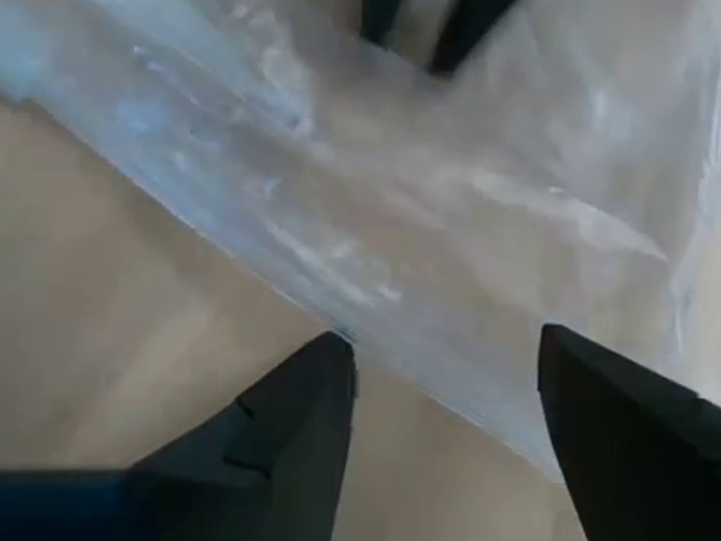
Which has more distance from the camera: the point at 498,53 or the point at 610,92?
The point at 610,92

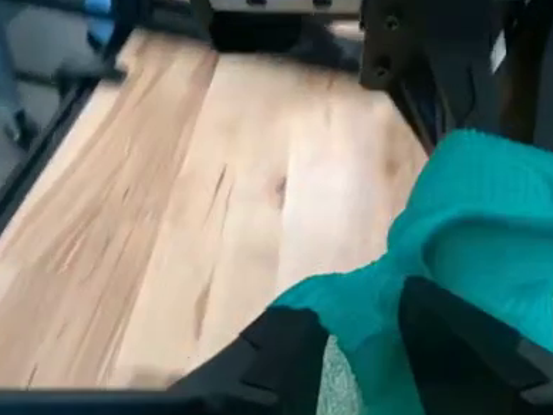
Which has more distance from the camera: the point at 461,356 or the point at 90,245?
The point at 90,245

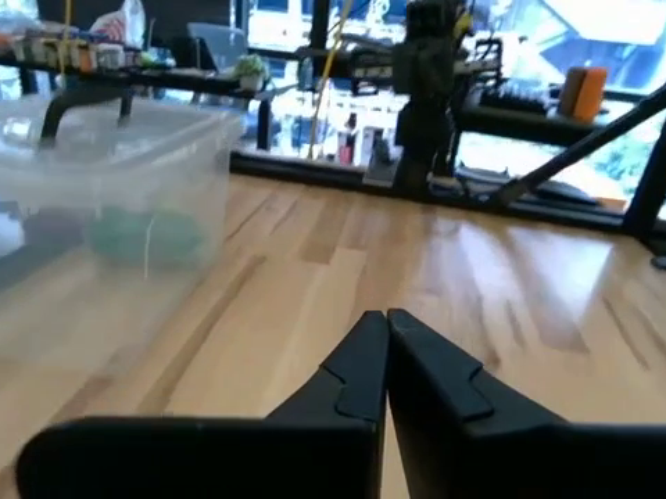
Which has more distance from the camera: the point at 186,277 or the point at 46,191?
The point at 186,277

